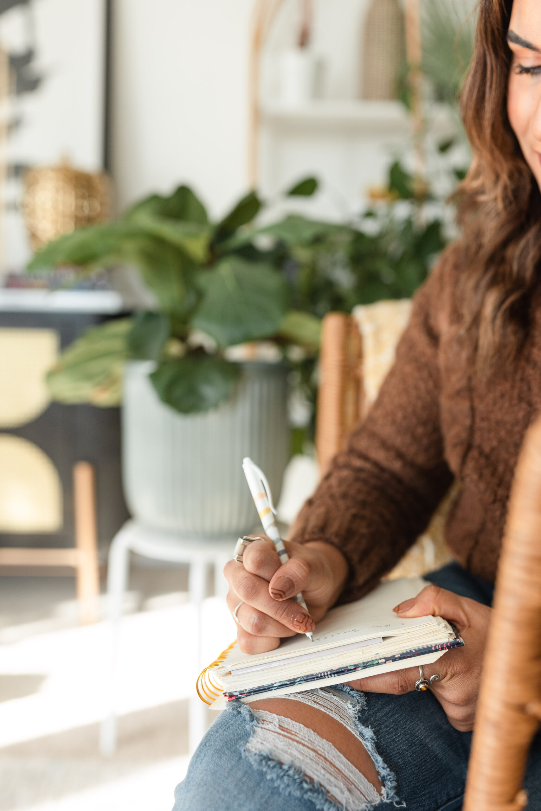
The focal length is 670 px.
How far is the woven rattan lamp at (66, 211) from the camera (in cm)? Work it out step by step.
Edge pixels: (22, 206), (110, 206)
Real span: about 23.9 cm
Apparent span = 110 - 22 = 88 px
Depth = focal length * real span / apparent span = 670 * 23.9 / 88 = 182.0 cm
